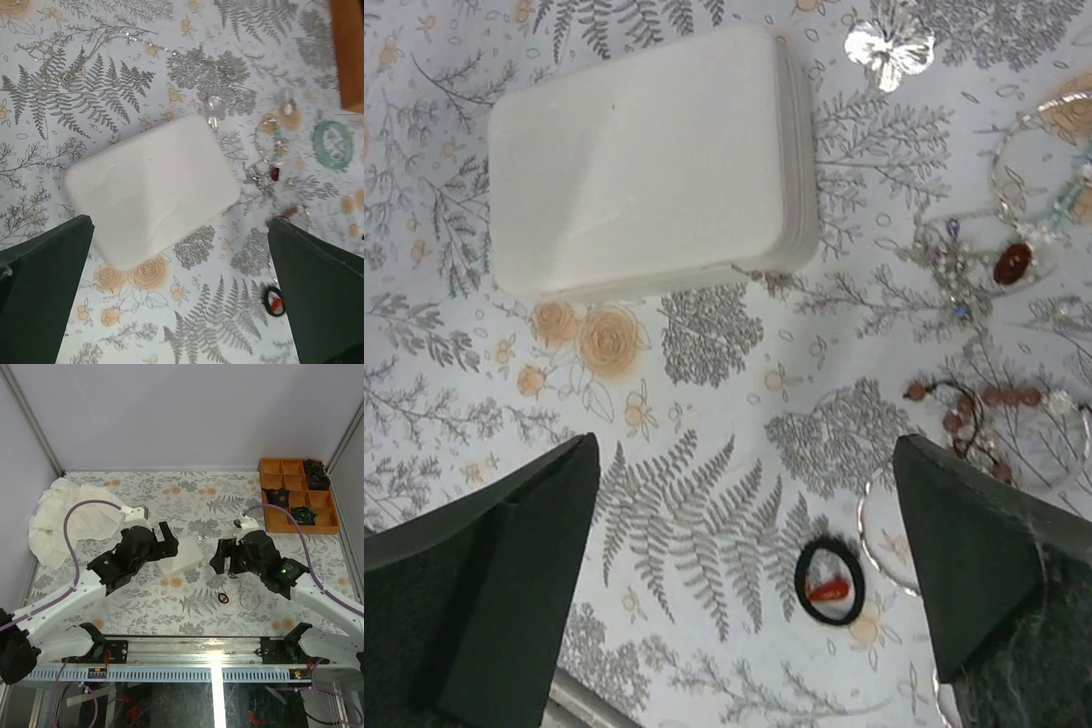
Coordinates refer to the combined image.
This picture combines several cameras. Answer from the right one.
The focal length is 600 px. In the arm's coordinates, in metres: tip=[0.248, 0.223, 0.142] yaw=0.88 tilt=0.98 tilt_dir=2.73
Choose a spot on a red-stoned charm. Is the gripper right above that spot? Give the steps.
Red-stoned charm: at (1006, 268)
Going straight down, the gripper lands at: (861, 426)
Gap right in the image ~ 0.063 m
Gap up in the image ~ 0.068 m
Image right, in the arm's axes = (cos(yaw), sin(yaw)) = (cos(0.88), sin(0.88)) = (0.637, 0.771)
Image up, in the arm's axes = (-sin(yaw), cos(yaw)) = (-0.771, 0.637)
Move = gap right * image right + gap up * image up = 0.063 * (0.637, 0.771) + 0.068 * (-0.771, 0.637) = (-0.012, 0.092) m
Goal = tip + move = (0.248, 0.223) + (-0.012, 0.092) = (0.236, 0.315) m
Distance to move = sqrt((-0.012)**2 + 0.092**2) = 0.093 m
Lined up (within 0.02 m)? 0.093 >= 0.02, so no
